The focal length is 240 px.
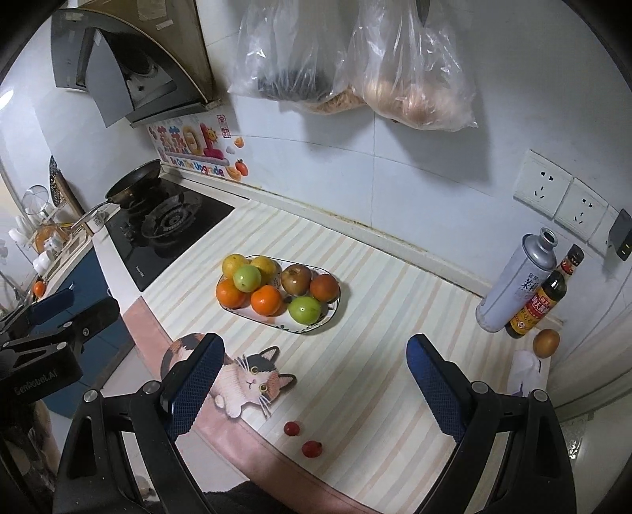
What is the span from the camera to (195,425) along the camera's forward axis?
350 millimetres

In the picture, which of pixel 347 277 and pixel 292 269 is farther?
pixel 347 277

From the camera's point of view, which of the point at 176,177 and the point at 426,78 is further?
the point at 176,177

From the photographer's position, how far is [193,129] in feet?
2.26

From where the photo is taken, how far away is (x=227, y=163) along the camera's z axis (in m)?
0.73

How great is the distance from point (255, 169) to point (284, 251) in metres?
0.27

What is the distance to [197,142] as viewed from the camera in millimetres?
734

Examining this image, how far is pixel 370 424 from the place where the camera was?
0.34 metres

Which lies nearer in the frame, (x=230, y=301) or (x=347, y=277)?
(x=230, y=301)

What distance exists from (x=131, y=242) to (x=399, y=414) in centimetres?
97.2

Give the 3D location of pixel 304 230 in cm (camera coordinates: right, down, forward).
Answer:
(-2.7, -10.2, 64.2)

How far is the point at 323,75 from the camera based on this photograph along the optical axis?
0.28m

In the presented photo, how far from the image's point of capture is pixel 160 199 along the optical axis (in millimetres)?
883

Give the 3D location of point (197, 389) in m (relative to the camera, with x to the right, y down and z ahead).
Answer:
(-0.047, 0.048, 0.082)

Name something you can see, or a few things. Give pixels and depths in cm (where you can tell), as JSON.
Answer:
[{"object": "single brown round fruit", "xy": [546, 343]}, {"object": "striped mat", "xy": [375, 316], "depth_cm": 46.5}, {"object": "silver canister", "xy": [514, 287], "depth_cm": 30.6}, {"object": "dark sauce bottle", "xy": [547, 295]}]

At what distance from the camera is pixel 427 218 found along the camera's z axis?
0.44m

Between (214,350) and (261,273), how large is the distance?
40.8cm

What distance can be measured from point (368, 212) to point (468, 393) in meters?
0.50
